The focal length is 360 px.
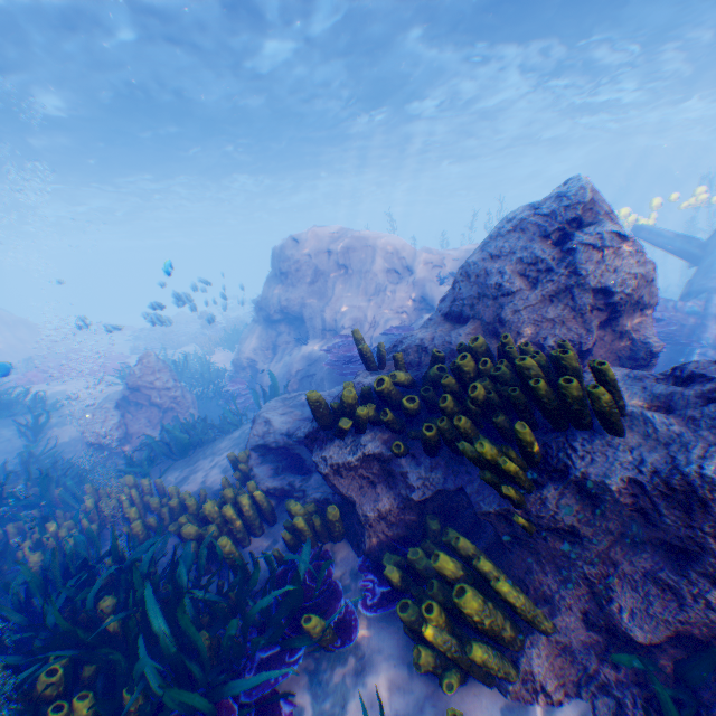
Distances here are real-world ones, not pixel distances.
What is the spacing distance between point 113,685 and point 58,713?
0.58m

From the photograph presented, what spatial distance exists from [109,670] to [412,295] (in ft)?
35.3

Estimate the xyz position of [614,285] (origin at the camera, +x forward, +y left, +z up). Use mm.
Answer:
(3887, -2788, 783)

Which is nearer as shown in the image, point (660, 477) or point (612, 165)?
point (660, 477)

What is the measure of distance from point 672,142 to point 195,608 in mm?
51330

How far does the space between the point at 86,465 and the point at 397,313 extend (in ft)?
30.2

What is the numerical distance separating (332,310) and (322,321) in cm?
54

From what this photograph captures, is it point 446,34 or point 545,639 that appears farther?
point 446,34

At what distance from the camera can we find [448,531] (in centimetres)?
344

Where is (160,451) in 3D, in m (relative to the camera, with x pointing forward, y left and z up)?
(8.11, 4.47, -2.12)

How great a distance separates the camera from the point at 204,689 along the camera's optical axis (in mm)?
3129

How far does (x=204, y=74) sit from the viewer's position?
50.7 ft

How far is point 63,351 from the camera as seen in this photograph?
22.9 meters

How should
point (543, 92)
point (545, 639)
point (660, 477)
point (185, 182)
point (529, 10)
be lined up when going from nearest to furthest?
point (660, 477) < point (545, 639) < point (529, 10) < point (543, 92) < point (185, 182)

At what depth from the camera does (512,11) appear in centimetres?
1354

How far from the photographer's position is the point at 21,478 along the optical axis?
301 inches

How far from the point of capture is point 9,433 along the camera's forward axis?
10.2 meters

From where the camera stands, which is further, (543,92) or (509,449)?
(543,92)

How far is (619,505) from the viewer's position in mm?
2652

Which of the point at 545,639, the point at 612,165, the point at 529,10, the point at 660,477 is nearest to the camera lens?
the point at 660,477

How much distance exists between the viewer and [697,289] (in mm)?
11109

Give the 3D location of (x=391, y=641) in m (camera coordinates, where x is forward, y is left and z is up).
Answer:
(3.29, -0.30, -2.61)

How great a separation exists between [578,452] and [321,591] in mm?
2945
